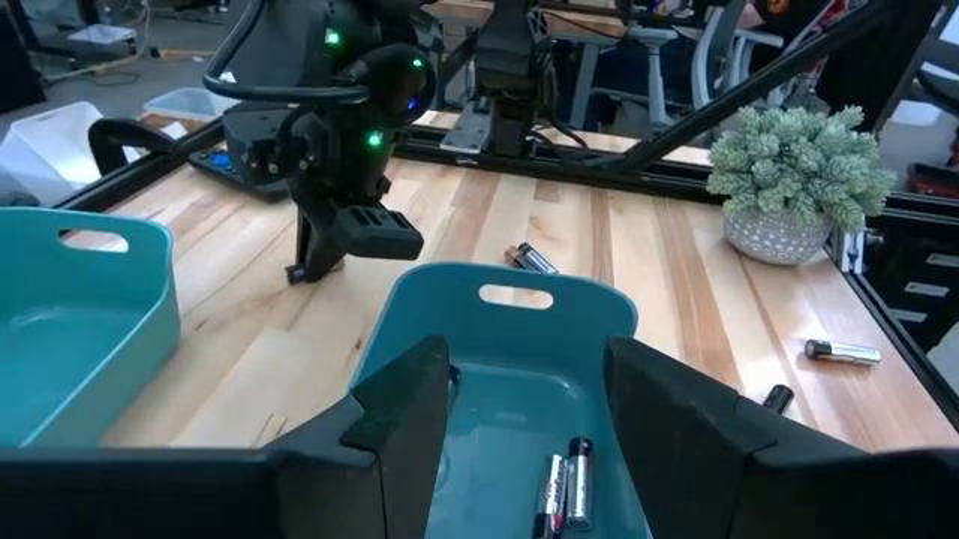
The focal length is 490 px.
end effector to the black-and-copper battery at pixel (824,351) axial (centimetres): 23.4
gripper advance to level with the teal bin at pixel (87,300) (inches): 8.7
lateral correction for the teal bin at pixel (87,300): left
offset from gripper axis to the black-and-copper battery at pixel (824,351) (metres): 0.253 to the right, 0.128 down
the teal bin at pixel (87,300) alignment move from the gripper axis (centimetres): 29.7 to the left, 8.1 down
